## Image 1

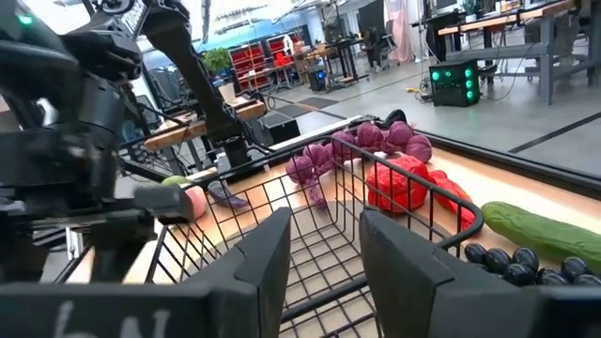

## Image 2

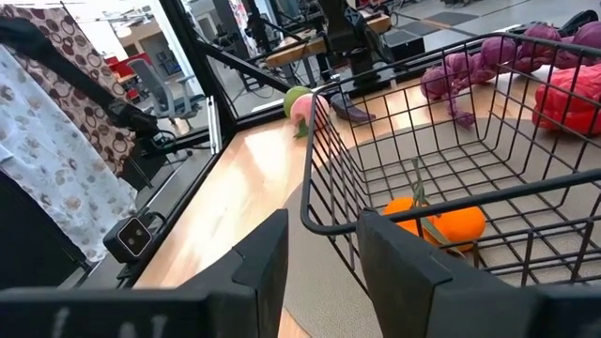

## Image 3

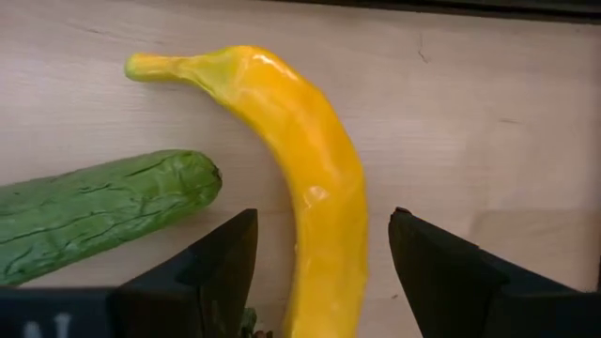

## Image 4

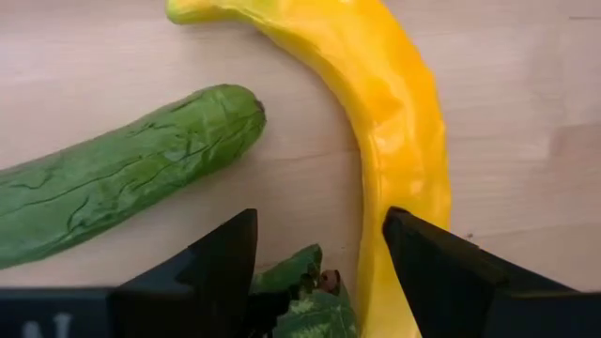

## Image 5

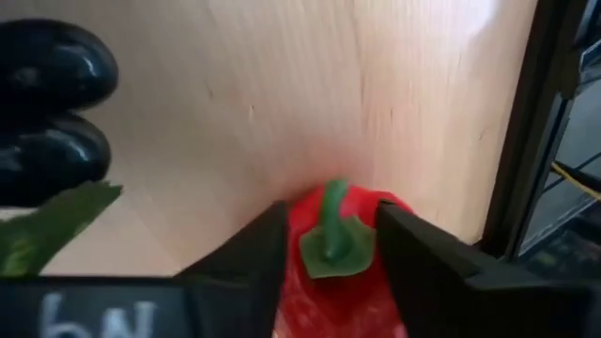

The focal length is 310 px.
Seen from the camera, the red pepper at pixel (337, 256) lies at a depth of 3.8 inches.
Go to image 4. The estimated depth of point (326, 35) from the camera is 4.2 inches.
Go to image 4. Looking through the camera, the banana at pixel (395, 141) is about 4.4 inches away.
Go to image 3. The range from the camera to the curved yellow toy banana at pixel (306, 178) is 4.3 inches.
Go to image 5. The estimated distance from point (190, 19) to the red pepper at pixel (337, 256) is 3.3 inches.
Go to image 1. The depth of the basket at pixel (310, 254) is 15.8 inches.
